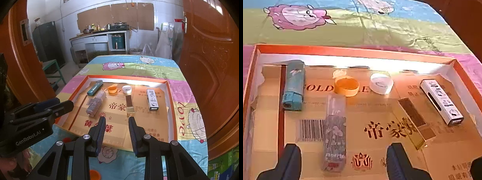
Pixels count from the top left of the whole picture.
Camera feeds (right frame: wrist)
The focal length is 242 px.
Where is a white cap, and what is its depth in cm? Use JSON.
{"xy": [381, 83], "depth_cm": 30.7}
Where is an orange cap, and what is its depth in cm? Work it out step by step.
Position in the image: (347, 85)
Opposite edges: (334, 85), (358, 88)
Size in pixels = sqrt((358 - 334)^2 + (88 - 85)^2) = 24 px
True size: about 2.9 cm
Distance = focal length * true size / size in pixels = 242 * 2.9 / 24 = 29.2 cm
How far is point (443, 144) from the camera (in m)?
0.26
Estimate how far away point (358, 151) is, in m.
0.23
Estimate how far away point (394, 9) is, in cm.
54.0
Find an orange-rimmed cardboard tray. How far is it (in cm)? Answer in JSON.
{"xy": [356, 50], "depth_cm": 32.1}
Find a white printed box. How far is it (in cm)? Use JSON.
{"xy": [443, 101], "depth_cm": 29.8}
